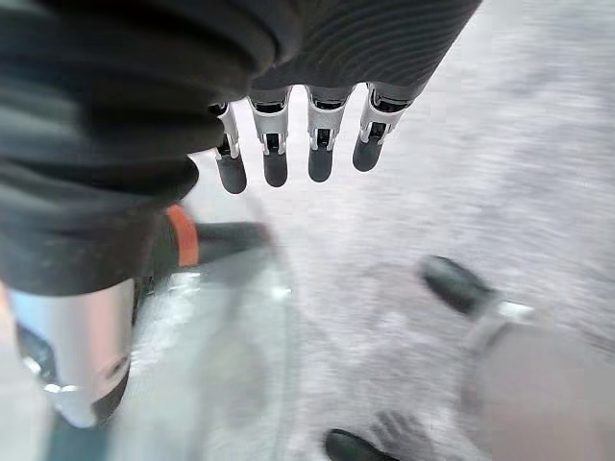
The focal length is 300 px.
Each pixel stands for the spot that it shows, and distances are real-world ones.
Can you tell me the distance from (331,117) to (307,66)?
5.1 cm

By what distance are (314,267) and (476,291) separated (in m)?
0.306

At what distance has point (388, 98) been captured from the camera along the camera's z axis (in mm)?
119

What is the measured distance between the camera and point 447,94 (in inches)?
24.32

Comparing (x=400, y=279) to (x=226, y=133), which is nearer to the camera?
(x=226, y=133)

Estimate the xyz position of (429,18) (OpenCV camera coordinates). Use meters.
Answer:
(0.032, -0.055, 0.072)

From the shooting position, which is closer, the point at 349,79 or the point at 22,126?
the point at 22,126

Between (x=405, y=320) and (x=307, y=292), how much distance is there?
0.208m

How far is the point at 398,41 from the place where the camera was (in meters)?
0.080

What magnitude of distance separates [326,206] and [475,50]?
1.405 feet

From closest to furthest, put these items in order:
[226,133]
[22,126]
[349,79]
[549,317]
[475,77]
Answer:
[22,126] < [349,79] < [226,133] < [549,317] < [475,77]

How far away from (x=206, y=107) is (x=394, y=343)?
61.3cm

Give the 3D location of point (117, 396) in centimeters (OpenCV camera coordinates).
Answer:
(-4.4, 3.7, 7.5)

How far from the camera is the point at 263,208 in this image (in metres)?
0.737

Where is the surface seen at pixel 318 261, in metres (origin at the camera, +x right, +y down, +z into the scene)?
(0.054, 0.033, 0.669)

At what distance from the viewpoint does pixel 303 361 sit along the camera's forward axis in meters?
0.653

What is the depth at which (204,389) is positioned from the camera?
60.1 centimetres

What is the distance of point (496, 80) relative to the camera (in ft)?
1.938

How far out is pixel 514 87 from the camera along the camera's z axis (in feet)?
1.897

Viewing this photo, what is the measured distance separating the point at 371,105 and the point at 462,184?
0.545m

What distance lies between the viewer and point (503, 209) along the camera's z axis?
1.830ft

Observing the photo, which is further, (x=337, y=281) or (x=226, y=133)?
(x=337, y=281)

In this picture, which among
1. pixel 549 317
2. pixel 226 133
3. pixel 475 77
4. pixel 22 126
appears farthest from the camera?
pixel 475 77
